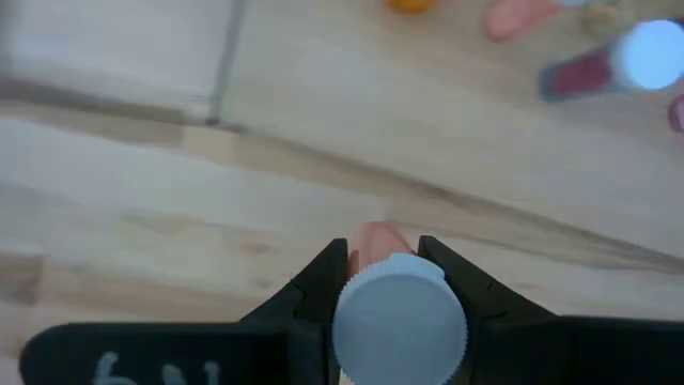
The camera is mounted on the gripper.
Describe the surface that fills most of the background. Light wood-look surface
Give me the depth of the spot at <148, 273>. Answer in mm. Roughly is fine. Reply in plain English. I'd estimate 246 mm.
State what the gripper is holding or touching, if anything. The gripper is holding a container with a round, pale lid.
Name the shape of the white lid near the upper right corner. Round
Give me the depth of the white cap located at <401, 322>. Answer in mm. Roughly is fine. Reply in plain English. Maybe 67 mm.
Would you say the spot at <139, 62> or the spot at <360, 18> is farther from the camera? Reply in plain English. The spot at <139, 62> is deeper.
Measure the white cap located at <401, 322> to the spot at <148, 273>, straight line. Answer in mm. Roughly is fine. Reply in plain English. Estimated: 236 mm.
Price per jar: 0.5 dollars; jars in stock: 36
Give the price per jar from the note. 0.5 dollars
